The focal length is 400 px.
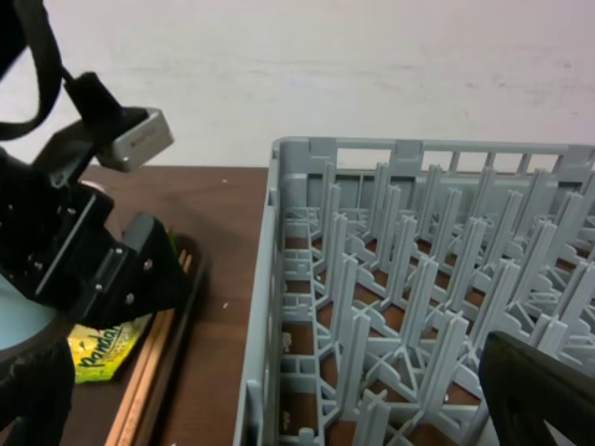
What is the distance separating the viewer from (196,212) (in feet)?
1.614

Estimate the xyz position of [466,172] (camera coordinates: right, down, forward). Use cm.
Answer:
(19.4, -5.8, 47.2)

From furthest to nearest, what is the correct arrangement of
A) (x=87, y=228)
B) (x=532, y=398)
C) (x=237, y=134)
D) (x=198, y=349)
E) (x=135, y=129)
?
(x=237, y=134) > (x=198, y=349) > (x=135, y=129) > (x=87, y=228) > (x=532, y=398)

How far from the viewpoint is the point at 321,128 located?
0.594 meters

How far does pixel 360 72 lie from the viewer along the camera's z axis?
55.6 cm

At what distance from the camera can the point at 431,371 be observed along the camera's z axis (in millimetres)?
239

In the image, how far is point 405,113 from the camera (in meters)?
0.587

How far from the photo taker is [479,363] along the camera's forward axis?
8.0 cm

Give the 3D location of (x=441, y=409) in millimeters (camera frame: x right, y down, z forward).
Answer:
(86, 112, 244)

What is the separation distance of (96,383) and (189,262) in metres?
0.306

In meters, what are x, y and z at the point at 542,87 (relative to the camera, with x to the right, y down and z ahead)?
(0.341, -0.190, 0.574)

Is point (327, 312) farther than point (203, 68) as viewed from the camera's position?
No

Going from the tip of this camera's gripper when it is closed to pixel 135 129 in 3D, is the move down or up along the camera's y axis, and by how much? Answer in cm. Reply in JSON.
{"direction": "up", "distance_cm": 9.1}

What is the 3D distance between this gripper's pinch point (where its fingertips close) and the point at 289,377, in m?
0.180

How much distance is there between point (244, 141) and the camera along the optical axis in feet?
1.965

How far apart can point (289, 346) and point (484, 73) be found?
0.475 meters

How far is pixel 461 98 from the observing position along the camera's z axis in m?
0.579

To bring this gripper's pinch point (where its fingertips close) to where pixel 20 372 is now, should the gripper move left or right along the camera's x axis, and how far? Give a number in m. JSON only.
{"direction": "left", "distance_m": 0.043}

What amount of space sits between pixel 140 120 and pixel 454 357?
0.719 feet

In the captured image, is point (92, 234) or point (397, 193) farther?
point (397, 193)

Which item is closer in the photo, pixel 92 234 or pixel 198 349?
pixel 92 234

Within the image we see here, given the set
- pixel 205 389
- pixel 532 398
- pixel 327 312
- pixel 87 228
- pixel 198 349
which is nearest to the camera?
pixel 532 398

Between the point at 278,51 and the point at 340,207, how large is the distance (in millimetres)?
231

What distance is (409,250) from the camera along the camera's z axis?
0.337 metres

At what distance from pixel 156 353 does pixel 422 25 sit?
1.648ft

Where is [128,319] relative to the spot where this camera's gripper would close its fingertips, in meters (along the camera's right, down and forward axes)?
(-0.091, 0.020, 0.128)
